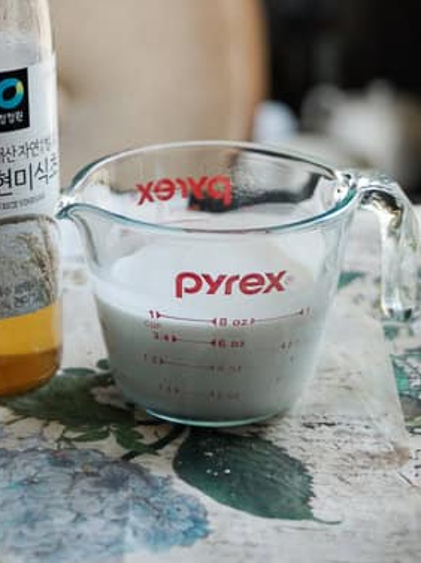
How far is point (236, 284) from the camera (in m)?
0.69
